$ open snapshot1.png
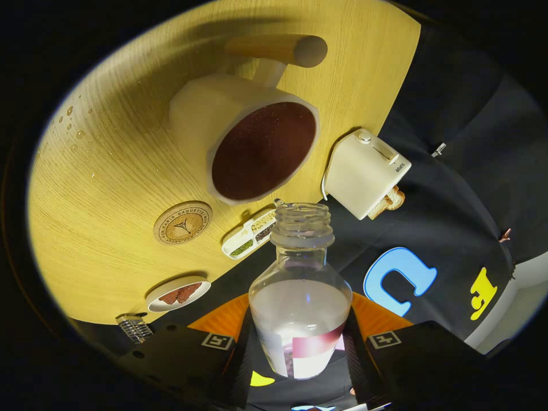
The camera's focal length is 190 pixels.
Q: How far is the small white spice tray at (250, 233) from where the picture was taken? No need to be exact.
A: 385 mm
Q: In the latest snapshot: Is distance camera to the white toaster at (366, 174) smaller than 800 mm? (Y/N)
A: Y
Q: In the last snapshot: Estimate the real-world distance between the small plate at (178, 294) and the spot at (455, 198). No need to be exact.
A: 1209 mm
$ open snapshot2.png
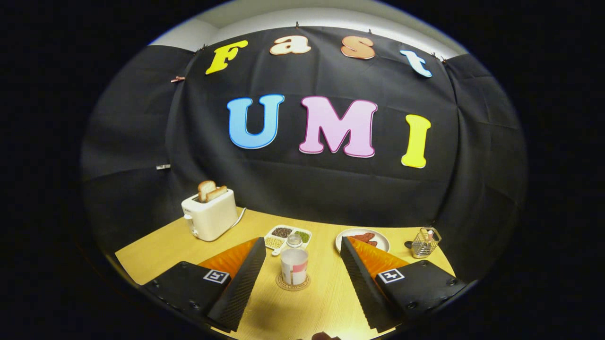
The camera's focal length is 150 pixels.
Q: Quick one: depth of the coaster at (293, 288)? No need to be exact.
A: 282 mm
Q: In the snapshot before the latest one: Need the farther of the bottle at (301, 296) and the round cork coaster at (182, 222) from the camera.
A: The round cork coaster
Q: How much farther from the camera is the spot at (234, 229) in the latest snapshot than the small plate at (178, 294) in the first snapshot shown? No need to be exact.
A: 187 mm
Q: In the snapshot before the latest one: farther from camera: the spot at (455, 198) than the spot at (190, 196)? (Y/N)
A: Y
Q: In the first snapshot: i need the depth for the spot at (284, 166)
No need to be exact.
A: 138 mm
